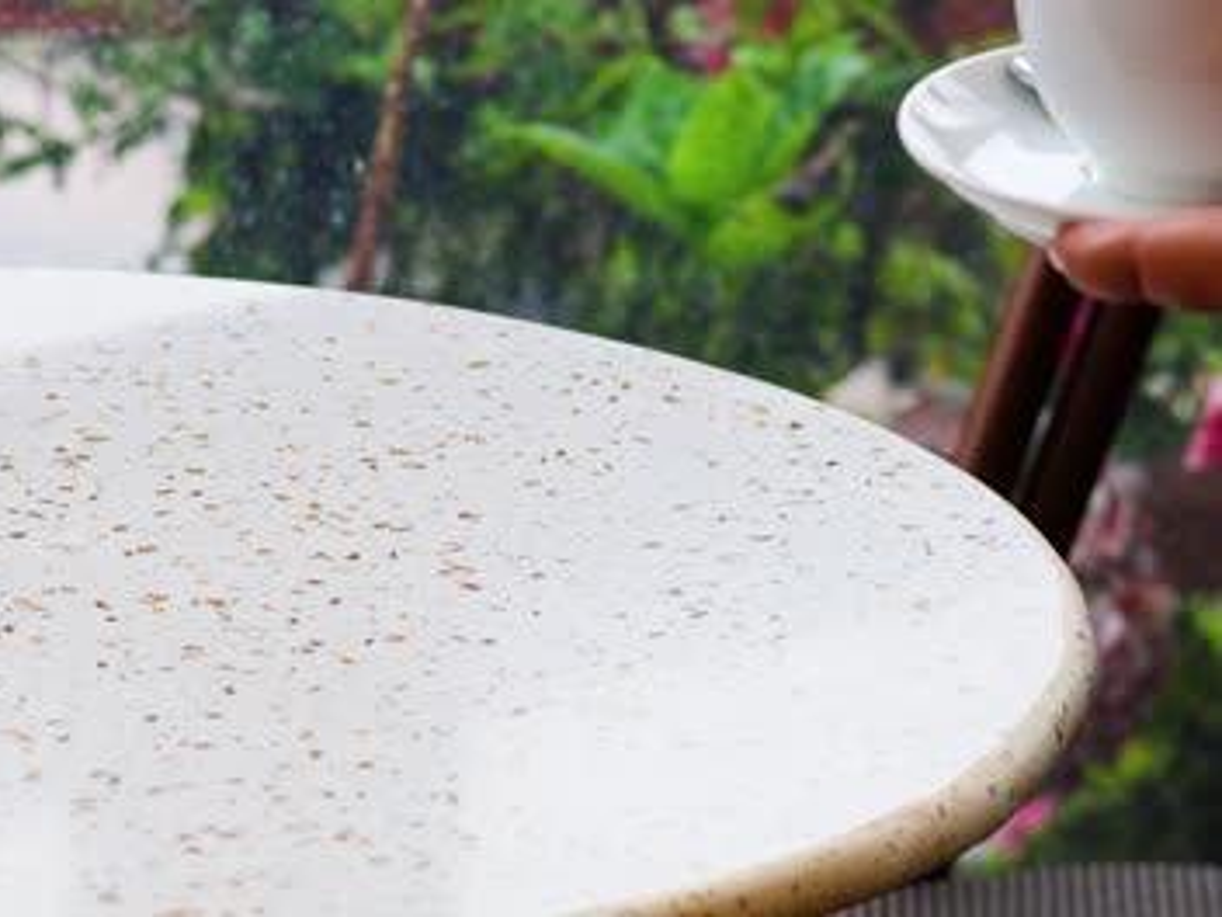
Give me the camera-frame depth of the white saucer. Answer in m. about 2.04 meters
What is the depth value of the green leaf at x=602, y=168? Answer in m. about 3.07 meters
